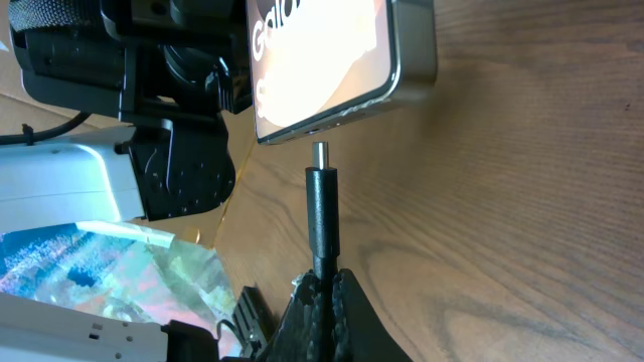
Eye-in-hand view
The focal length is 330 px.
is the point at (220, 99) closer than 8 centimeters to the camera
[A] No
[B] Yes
[A]
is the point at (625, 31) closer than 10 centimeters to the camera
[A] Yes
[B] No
[B]
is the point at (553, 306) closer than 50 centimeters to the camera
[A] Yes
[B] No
[A]
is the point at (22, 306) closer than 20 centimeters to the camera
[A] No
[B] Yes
[A]
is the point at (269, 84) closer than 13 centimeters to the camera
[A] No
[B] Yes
[B]
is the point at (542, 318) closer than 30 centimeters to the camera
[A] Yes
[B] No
[A]
